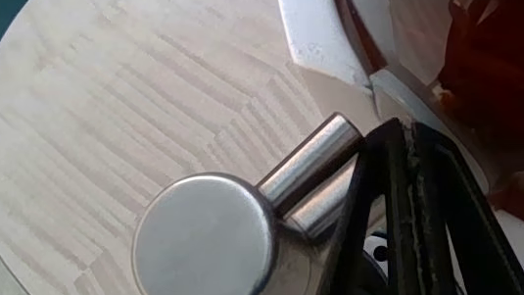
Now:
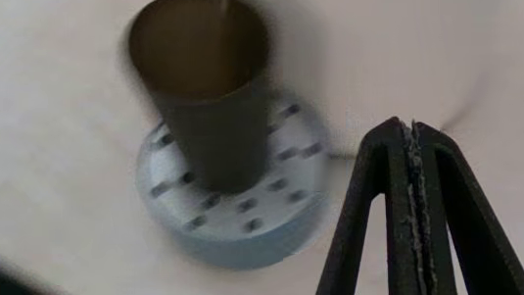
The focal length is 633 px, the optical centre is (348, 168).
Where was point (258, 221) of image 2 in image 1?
out of view
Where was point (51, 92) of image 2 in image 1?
[168, 142]
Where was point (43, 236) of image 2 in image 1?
out of view
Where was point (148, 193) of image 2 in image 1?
out of view
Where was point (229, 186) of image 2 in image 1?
out of view
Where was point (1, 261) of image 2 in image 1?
out of view
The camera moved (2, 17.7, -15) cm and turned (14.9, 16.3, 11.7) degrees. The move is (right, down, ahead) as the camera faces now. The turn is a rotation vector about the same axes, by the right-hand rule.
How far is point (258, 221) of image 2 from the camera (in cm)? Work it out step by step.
In image 1: out of view, so can't triangulate
Depth by eye ≈ 39.7 cm
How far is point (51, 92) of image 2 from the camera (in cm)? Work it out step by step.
In image 1: (168, 142)
Lens distortion: small
Without the rotation = (168, 142) rotated by (-14.9, -16.3, -11.7) degrees = (-44, 382)
Disparity in y = 382 - 92 = 290 px
Pixels from centre = 382 - 168 = 214 px
Depth = (focal length · move down - pixels from centre · move ahead) / disparity = (633 · 17.7 - 214 · (-15)) / 290 = (11204.1 - (-3210)) / 290 = 14414.1 / 290 = 49.7 cm
